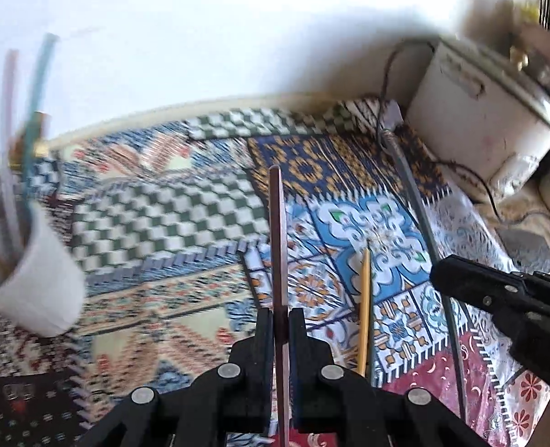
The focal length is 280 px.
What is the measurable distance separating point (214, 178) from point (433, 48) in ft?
1.395

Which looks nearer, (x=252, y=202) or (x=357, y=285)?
(x=357, y=285)

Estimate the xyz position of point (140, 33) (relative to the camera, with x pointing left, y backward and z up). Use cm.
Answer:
(14.8, -23.0, 21.2)

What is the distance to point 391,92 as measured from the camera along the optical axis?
0.435 m

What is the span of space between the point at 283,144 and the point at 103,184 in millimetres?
236

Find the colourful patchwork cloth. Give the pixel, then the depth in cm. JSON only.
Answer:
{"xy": [172, 227], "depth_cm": 26.3}

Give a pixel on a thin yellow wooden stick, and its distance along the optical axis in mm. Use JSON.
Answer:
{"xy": [364, 304], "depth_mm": 239}

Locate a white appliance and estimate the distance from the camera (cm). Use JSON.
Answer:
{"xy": [481, 113], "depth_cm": 27.4}

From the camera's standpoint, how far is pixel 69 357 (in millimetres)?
169

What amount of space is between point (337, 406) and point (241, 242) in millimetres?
211

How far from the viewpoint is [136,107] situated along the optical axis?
0.303 metres

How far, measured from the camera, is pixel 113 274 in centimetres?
22.4

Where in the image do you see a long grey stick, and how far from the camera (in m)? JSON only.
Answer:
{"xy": [422, 218], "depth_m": 0.151}

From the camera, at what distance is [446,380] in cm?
20.5

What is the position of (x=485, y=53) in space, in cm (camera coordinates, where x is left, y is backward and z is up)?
(-29.1, -25.6, 25.1)

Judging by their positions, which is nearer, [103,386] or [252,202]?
[103,386]

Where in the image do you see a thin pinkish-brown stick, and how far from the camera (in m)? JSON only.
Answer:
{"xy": [277, 227], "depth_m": 0.137}

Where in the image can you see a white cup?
[31,281]

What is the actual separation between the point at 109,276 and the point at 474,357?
0.383m

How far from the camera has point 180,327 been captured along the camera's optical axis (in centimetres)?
20.7

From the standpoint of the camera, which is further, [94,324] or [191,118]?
[191,118]

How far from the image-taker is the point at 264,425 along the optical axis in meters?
0.063

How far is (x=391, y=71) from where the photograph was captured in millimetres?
395
